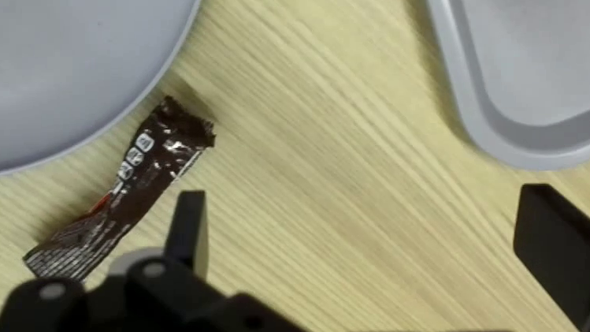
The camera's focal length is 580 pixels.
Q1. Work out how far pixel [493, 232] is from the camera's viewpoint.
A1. 35 cm

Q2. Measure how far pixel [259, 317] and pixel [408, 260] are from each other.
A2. 26 cm

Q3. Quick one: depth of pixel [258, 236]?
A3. 33 cm

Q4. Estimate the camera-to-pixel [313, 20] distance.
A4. 29 cm

